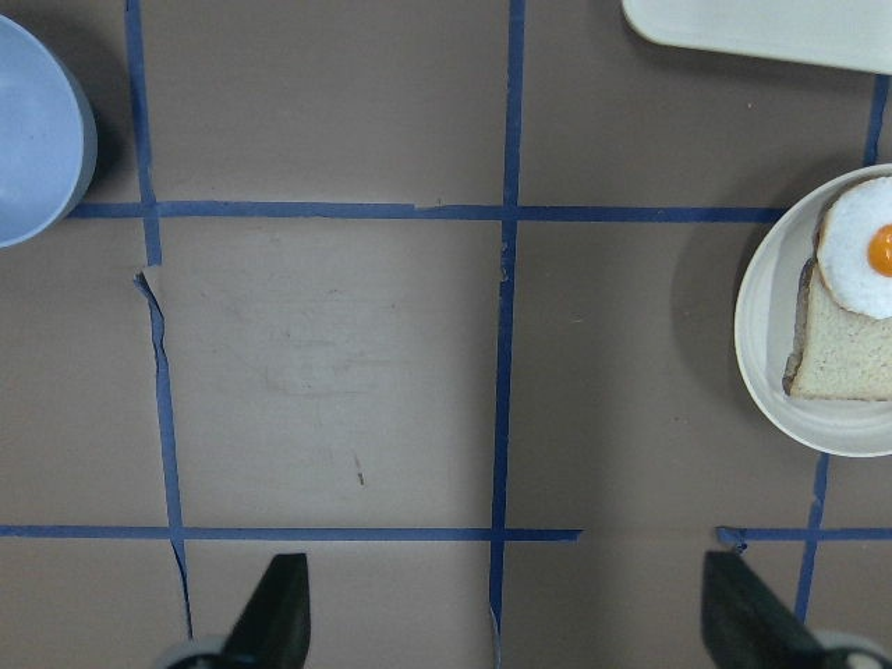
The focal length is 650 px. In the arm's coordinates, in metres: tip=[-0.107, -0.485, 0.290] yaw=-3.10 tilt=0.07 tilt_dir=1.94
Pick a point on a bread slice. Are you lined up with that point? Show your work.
Bread slice: pixel (841, 358)
Spot straight below the gripper: (460, 344)
Offset right in the image: about 0.260 m
Offset up in the image: about -0.015 m
Image right, in the arm's axes = (cos(yaw), sin(yaw)) = (cos(-3.10), sin(-3.10)) = (-0.999, -0.042)
Image up, in the arm's axes = (-sin(yaw), cos(yaw)) = (0.042, -0.999)
Move = offset right * image right + offset up * image up = 0.260 * (-0.999, -0.042) + (-0.015) * (0.042, -0.999) = (-0.260, 0.004) m
New position = tip + move = (-0.107, -0.485) + (-0.260, 0.004) = (-0.367, -0.481) m
Distance to move = sqrt((-0.260)^2 + 0.004^2) = 0.260 m
Lined up (within 0.02 m)? 0.260 >= 0.02, so no
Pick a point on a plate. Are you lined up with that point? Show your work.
Plate: pixel (831, 425)
Spot straight below the gripper: (460, 344)
Offset right in the image: about 0.262 m
Offset up in the image: about -0.066 m
Image right, in the arm's axes = (cos(yaw), sin(yaw)) = (cos(-3.10), sin(-3.10)) = (-0.999, -0.042)
Image up, in the arm's axes = (-sin(yaw), cos(yaw)) = (0.042, -0.999)
Move = offset right * image right + offset up * image up = 0.262 * (-0.999, -0.042) + (-0.066) * (0.042, -0.999) = (-0.265, 0.055) m
New position = tip + move = (-0.107, -0.485) + (-0.265, 0.055) = (-0.372, -0.430) m
Distance to move = sqrt((-0.265)^2 + 0.055^2) = 0.271 m
Lined up (within 0.02 m)? 0.271 >= 0.02, so no
